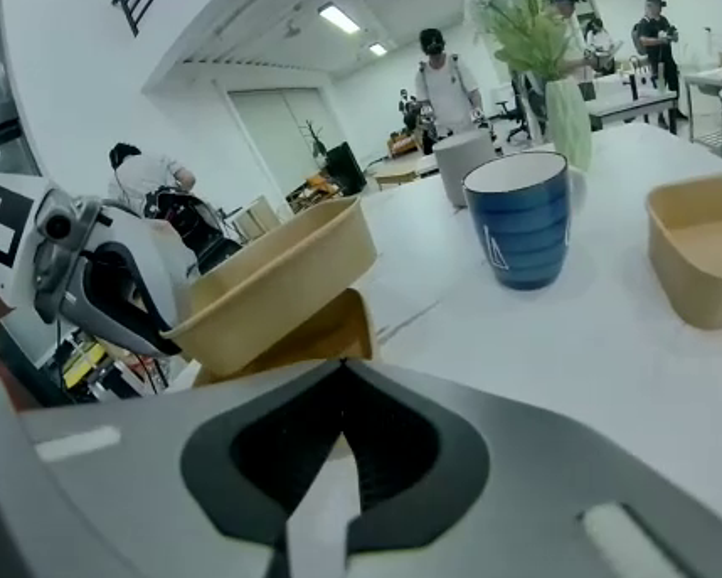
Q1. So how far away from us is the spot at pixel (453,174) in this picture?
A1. 0.31 m

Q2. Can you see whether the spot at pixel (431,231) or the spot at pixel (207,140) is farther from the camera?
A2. The spot at pixel (207,140)

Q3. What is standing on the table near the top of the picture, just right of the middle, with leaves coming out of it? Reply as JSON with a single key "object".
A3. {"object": "pale green vase"}

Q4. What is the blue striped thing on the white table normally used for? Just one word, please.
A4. Drinking

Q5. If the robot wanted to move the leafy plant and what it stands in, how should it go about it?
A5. Grip the vase gently and keep it upright.

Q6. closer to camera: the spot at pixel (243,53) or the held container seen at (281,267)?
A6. The held container seen at (281,267)

